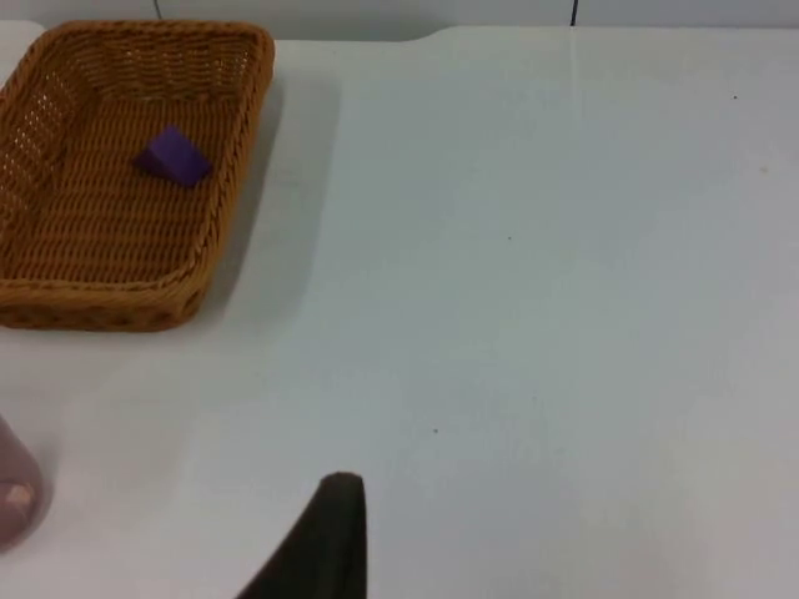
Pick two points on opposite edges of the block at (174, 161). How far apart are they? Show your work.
Physical size ≈ 3.4 cm
Opposite edges: (160, 176), (191, 144)
Size in pixels = √((191 - 160)² + (176 - 144)²) = 45 px
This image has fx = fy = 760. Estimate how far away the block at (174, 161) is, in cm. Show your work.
Depth = focal length × physical size / size in pixels = 760 × 3.4 / 45 = 57.4 cm
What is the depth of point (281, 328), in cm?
49.6
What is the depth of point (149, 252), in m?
0.542
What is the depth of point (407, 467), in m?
0.427
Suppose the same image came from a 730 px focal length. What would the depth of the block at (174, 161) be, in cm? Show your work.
Depth = focal length × physical size / size in pixels = 730 × 3.4 / 45 = 55.2 cm
